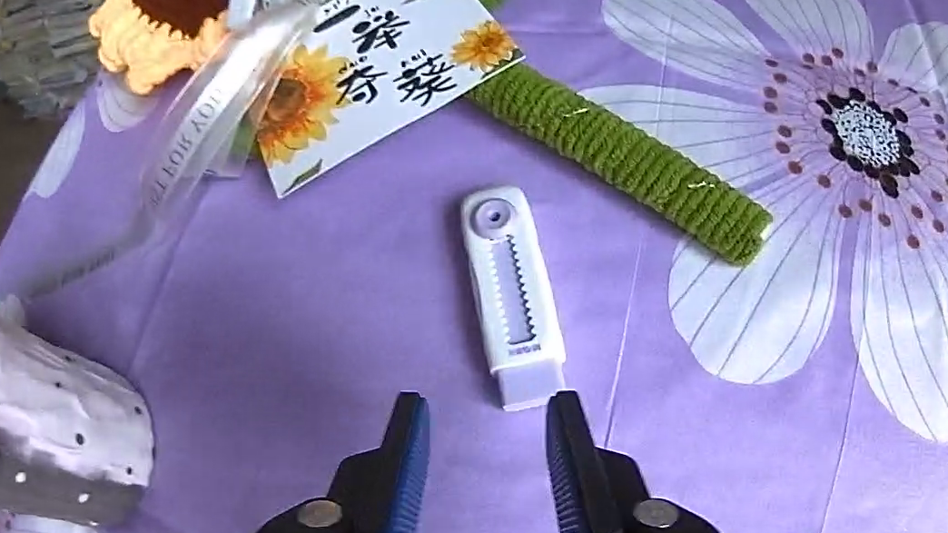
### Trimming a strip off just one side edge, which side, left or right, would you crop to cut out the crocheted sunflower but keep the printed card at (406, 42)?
left

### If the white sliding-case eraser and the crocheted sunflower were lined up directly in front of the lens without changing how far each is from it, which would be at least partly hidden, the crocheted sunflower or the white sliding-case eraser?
the crocheted sunflower

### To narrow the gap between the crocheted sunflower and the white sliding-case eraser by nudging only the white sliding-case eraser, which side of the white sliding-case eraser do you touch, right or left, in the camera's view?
right

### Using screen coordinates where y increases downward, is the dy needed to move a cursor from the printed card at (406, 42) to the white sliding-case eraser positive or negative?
positive

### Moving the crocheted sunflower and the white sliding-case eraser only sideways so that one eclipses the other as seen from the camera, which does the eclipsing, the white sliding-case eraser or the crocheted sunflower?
the white sliding-case eraser

